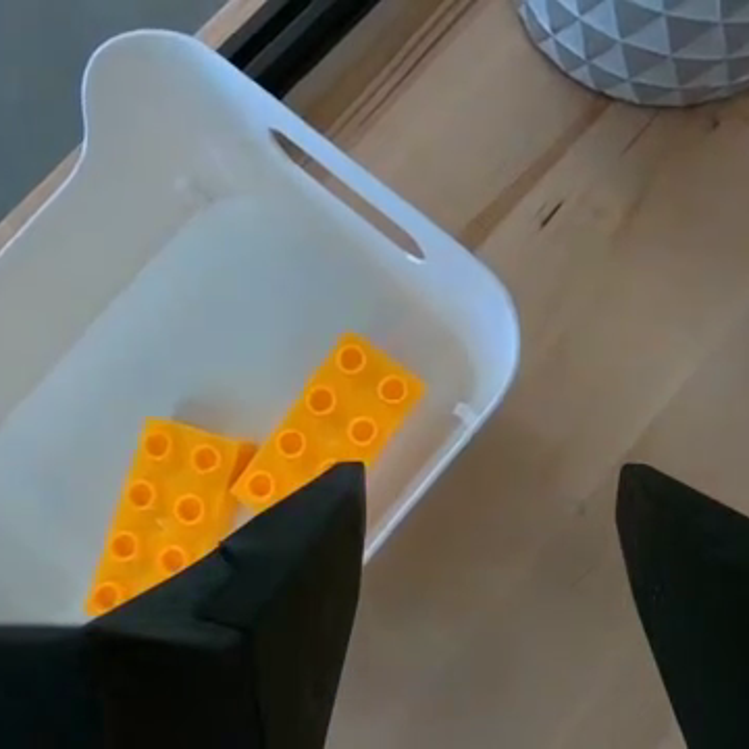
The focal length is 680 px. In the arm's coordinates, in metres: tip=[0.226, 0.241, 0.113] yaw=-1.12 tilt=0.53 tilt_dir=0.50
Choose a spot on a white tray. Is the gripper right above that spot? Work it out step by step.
White tray: at (190, 273)
Going straight down, the gripper lands at: (483, 502)
Gap right in the image ≈ -0.105 m
Gap up in the image ≈ 0.082 m
Image right, in the arm's axes = (cos(yaw), sin(yaw)) = (cos(-1.12), sin(-1.12)) = (0.436, -0.900)
Image up, in the arm's axes = (-sin(yaw), cos(yaw)) = (0.900, 0.436)
Move = gap right × image right + gap up × image up = -0.105 × (0.436, -0.900) + 0.082 × (0.900, 0.436) = (0.028, 0.130) m
Target = tip + move = (0.226, 0.241) + (0.028, 0.130) = (0.254, 0.371) m
Distance to move = √(0.028² + 0.130²) = 0.133 m
Lined up (within 0.02 m)? 0.133 ≥ 0.02, so no
